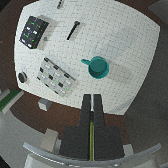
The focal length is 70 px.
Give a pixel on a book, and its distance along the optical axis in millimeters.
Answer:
[54, 77], 393 millimeters

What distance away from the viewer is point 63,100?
48.7cm

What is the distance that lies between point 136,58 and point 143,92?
0.671 ft

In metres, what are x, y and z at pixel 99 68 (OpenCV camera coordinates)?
(0.078, -0.079, 0.352)

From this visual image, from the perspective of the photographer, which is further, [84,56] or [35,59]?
[35,59]

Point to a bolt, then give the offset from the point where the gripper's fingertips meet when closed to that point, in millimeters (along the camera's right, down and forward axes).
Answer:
[73, 28], offset (-69, -269, 156)

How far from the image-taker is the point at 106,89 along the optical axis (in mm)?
405

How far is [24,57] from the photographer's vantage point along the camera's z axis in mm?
382

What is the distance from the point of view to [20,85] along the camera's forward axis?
0.502 metres

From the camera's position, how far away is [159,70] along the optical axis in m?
0.221

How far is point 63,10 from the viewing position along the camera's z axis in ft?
0.774

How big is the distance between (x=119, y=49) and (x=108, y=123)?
7.075 ft

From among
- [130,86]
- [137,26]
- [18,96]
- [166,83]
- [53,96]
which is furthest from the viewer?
[18,96]

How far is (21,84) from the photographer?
1.628 feet

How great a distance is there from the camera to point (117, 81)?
1.232 ft

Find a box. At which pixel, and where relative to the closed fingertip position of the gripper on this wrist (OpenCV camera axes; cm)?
(34,33), offset (-27.9, -27.5, 14.1)

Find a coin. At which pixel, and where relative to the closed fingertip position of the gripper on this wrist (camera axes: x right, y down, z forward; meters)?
(45, 39), offset (-0.235, -0.261, 0.202)

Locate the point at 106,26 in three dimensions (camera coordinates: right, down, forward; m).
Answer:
(0.095, -0.266, 0.258)

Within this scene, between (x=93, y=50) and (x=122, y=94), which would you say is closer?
(x=93, y=50)

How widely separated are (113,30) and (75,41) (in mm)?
186

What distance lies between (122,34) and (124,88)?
0.974 feet

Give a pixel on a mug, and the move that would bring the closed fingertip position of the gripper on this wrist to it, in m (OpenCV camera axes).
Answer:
(97,67), offset (0.051, -0.104, 0.237)

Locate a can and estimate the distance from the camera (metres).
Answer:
(22,77), 0.414 metres
